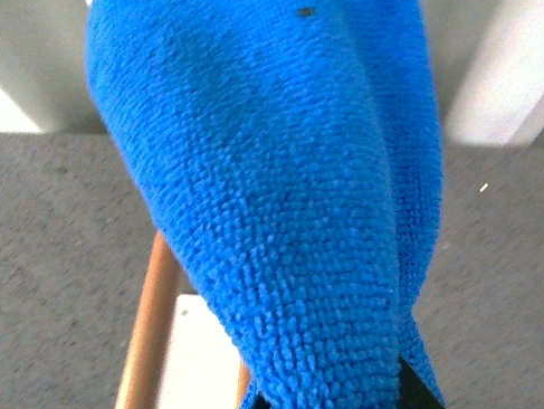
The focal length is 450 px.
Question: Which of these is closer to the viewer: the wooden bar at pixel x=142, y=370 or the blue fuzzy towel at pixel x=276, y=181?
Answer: The blue fuzzy towel is nearer.

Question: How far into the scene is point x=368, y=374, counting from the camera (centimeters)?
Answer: Maybe 6.3 centimetres.

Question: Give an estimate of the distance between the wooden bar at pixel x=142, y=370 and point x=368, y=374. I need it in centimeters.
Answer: It comes to 11.5 centimetres.

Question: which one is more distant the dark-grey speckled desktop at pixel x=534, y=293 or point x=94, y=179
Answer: The farther one is point x=94, y=179.

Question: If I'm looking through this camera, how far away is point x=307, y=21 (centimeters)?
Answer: Roughly 10.0 centimetres.

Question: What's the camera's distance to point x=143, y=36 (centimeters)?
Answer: Close to 9.8 centimetres.

